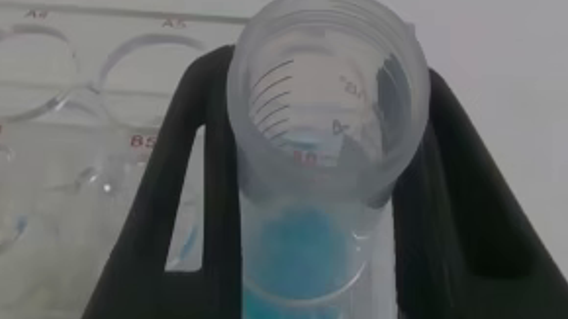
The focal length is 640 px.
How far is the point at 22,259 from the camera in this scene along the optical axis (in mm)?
199

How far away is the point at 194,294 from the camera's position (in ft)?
0.260

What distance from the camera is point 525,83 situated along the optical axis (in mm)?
248

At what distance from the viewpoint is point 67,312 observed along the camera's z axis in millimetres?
197

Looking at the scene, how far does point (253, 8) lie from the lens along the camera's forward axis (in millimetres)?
265

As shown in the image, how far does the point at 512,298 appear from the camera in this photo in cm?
7.9

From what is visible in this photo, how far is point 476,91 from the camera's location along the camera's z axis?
0.246 meters

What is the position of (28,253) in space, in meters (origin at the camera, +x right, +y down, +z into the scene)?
(-0.080, 0.029, 0.199)

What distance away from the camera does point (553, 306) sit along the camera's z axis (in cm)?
7.9

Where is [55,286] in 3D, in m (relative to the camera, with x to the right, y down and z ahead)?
(-0.071, 0.039, 0.198)

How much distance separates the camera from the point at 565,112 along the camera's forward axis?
0.792 ft

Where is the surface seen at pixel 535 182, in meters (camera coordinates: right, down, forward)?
(0.087, 0.008, 0.226)
